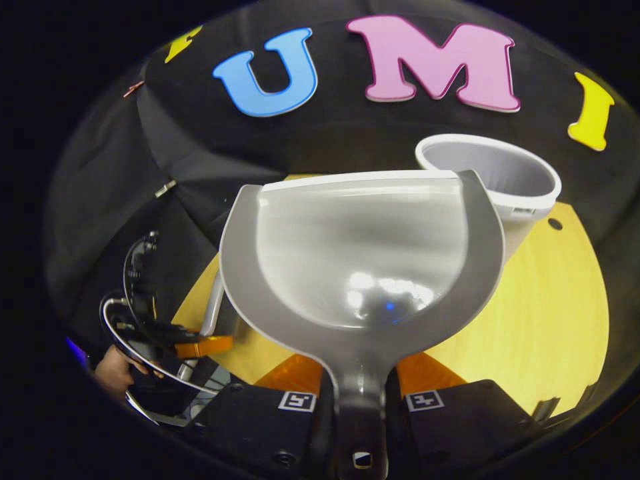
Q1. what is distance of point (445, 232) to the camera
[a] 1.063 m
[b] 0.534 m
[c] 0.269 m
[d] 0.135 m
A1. d

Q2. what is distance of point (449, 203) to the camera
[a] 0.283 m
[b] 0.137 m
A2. b

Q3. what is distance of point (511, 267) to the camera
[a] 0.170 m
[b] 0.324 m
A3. b

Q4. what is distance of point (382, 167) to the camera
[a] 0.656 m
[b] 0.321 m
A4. a

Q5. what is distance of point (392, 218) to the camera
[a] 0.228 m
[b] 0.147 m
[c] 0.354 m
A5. b

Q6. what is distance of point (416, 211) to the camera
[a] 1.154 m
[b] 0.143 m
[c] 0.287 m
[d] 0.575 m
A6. b

